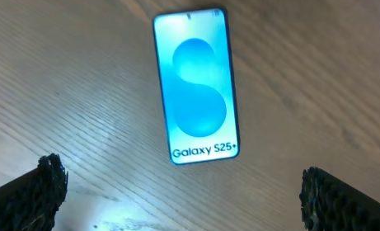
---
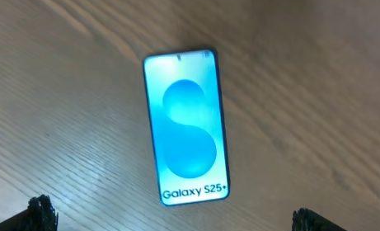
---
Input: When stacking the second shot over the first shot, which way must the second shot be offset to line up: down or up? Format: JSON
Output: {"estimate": "up"}
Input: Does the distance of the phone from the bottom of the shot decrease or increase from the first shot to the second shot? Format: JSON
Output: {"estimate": "decrease"}
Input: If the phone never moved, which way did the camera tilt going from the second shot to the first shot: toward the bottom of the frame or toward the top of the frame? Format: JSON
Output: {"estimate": "toward the bottom of the frame"}
